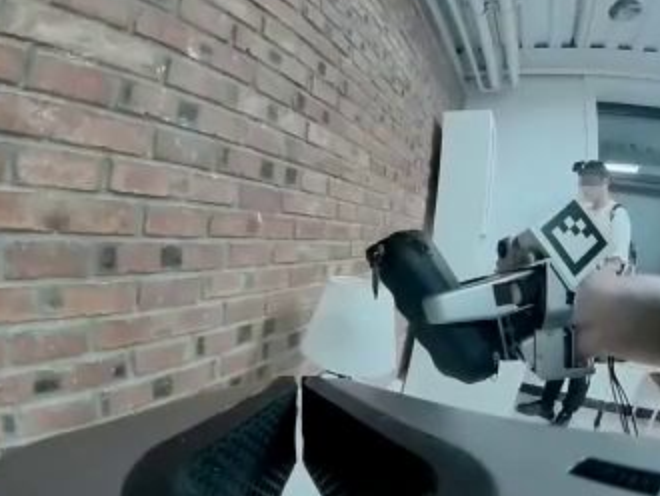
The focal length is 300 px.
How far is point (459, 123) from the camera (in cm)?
150.8
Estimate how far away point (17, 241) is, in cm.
29.6
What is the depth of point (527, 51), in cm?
209.5
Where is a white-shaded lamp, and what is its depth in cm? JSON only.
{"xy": [349, 339], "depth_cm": 58.3}
